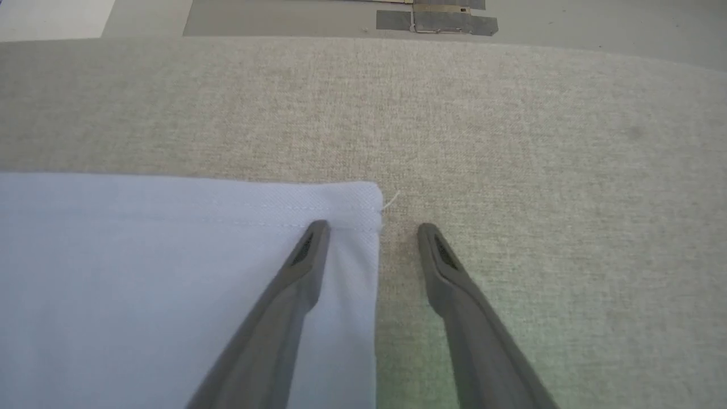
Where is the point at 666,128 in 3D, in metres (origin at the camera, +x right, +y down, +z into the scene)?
(0.154, -0.039, 0.135)

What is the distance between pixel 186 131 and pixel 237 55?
0.154 feet

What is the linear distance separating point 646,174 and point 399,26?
0.58m

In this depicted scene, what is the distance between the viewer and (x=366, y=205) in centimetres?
11.1

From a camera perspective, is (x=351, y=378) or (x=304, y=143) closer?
(x=351, y=378)

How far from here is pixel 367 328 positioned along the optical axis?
0.10 metres

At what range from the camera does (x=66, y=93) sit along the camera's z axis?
0.424 ft

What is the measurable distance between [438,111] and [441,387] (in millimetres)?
109

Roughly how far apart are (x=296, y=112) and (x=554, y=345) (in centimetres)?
13.6

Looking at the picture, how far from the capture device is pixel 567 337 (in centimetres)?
10.1

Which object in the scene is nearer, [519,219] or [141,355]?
[141,355]

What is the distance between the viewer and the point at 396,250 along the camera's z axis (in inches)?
4.22

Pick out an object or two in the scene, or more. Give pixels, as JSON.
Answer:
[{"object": "white block", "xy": [54, 20]}]

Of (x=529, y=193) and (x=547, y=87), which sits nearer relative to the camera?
(x=529, y=193)

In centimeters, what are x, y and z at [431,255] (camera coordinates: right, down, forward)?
(2.3, 1.7, 9.4)

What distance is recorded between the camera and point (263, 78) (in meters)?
0.13

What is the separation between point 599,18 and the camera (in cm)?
60.9

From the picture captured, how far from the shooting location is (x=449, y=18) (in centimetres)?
58.9
